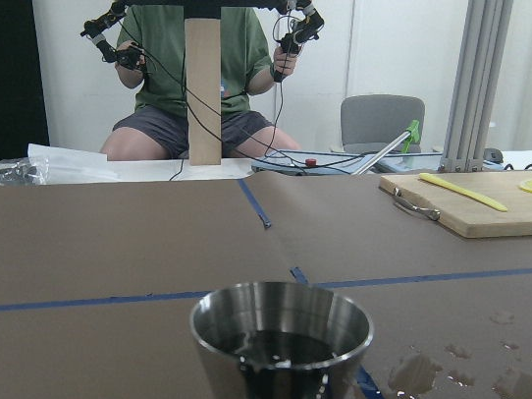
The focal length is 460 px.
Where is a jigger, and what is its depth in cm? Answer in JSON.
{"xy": [282, 344], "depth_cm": 19.1}
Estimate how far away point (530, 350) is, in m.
0.32
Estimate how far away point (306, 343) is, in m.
0.19
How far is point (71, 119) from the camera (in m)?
2.41
